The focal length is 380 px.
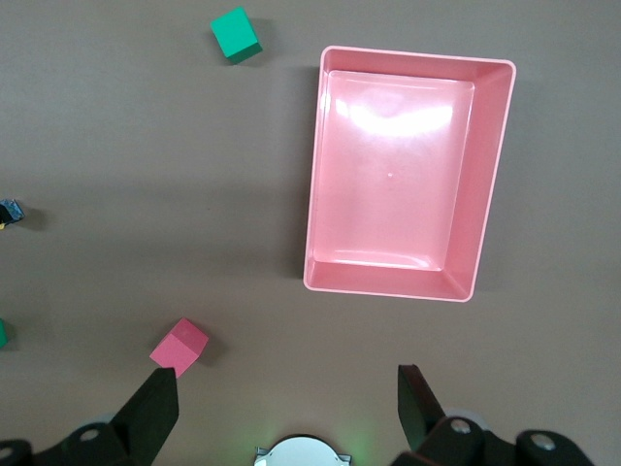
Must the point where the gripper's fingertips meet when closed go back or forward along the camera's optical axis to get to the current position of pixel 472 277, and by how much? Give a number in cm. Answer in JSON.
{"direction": "forward", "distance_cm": 36.8}

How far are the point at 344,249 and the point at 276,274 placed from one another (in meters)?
0.12

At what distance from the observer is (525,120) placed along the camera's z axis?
1.845 ft

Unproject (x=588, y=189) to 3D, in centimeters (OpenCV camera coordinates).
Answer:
(43.4, -7.0, 58.5)

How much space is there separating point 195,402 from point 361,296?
0.38 m

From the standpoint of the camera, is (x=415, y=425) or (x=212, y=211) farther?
(x=212, y=211)

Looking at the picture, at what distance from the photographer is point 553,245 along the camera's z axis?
0.61 m

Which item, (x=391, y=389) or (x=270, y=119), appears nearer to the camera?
(x=270, y=119)

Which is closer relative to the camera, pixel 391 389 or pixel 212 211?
pixel 212 211

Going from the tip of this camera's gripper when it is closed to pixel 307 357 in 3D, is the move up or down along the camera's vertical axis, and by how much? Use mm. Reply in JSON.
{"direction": "down", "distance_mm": 161}

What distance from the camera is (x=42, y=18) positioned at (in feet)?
1.79

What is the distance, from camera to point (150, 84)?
56.4cm

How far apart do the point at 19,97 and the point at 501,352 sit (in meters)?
0.90

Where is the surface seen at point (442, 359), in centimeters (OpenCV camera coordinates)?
(23.2, 22.3, 66.6)

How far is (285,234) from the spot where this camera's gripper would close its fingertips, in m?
0.46

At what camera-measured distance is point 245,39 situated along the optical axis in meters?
0.50

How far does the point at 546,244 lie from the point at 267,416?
0.58 metres

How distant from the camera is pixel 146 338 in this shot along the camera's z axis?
26.45 inches

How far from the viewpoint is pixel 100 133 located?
584 mm

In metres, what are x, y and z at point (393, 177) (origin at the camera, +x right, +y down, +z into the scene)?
(0.127, -0.090, 0.589)

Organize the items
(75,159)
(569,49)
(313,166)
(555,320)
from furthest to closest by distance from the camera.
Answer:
(555,320)
(75,159)
(569,49)
(313,166)

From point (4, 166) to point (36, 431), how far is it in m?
0.51

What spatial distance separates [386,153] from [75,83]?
1.600 ft

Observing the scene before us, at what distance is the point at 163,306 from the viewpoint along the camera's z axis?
2.148 feet

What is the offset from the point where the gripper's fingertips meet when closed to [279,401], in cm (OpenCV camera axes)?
(-5.0, 25.1, 53.4)

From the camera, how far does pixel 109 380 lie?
2.284ft

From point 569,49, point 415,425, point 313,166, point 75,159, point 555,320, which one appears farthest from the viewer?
point 555,320
